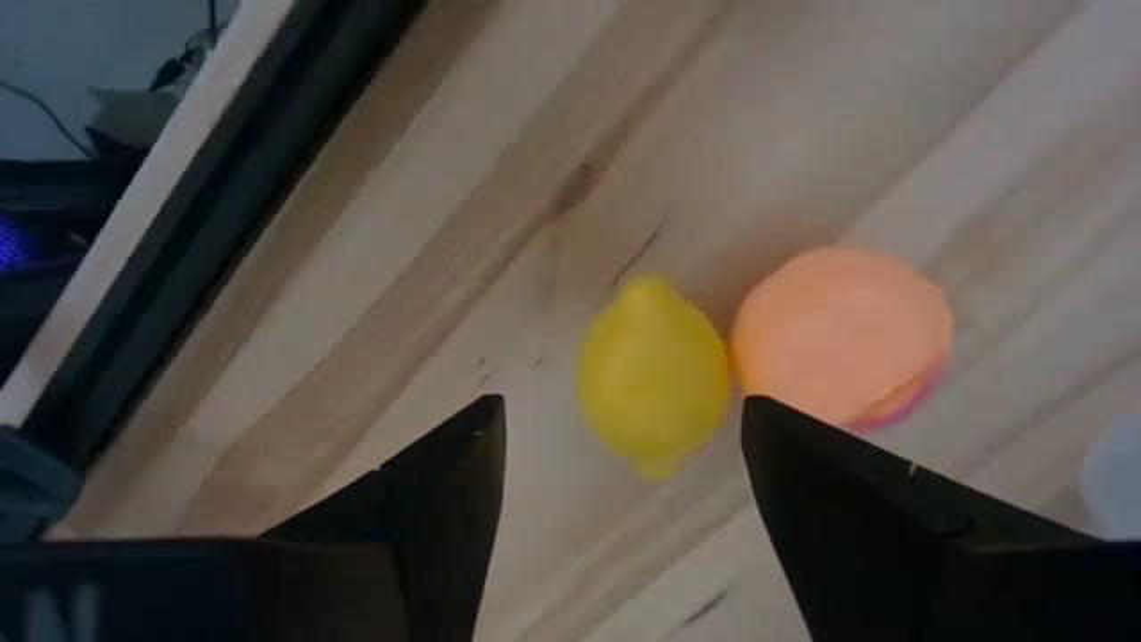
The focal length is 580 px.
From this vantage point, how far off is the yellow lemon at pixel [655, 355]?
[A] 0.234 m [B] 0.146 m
B
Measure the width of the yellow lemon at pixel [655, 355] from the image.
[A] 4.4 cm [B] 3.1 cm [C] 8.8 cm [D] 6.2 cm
A
